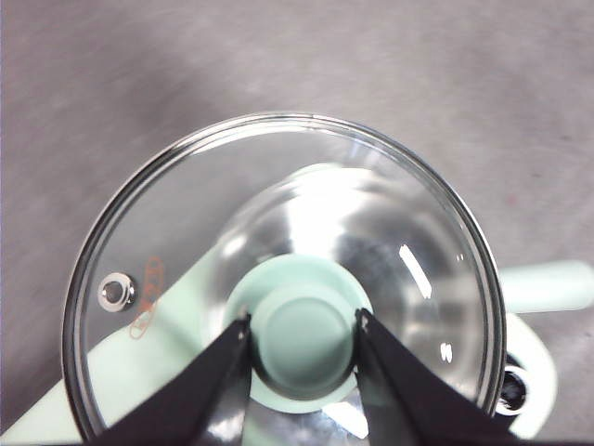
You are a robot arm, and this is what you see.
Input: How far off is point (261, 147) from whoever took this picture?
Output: About 0.16 m
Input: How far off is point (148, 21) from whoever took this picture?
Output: About 0.41 m
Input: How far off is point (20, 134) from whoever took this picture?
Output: About 0.38 m
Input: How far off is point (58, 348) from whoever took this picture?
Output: About 0.34 m
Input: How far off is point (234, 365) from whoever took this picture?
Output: About 0.09 m
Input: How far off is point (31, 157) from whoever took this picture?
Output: About 0.37 m
